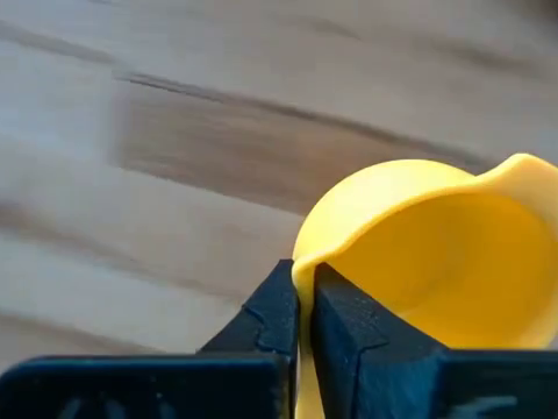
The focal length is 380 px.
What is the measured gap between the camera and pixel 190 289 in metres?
0.18

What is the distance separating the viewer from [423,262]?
129mm

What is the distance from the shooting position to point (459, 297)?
0.12 meters

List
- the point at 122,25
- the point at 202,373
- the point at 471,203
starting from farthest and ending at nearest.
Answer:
1. the point at 122,25
2. the point at 471,203
3. the point at 202,373

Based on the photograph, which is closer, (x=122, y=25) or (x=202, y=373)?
(x=202, y=373)

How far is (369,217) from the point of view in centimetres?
9.7

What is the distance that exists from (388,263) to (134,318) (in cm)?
12.8

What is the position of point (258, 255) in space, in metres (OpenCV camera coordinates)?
(-0.010, 0.021, 0.175)

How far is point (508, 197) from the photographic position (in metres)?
0.10

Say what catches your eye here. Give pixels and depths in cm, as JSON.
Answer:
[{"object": "yellow cup", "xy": [446, 262], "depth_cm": 12.8}]

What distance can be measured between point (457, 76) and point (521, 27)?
28 mm

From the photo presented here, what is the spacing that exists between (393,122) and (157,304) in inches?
5.40

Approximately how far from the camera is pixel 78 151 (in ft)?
0.52

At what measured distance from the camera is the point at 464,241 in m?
0.12

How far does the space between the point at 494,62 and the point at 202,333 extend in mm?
176

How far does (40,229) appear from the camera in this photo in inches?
6.69

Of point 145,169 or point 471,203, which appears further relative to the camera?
point 145,169

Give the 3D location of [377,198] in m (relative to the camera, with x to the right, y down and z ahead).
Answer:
(0.026, -0.003, 0.103)
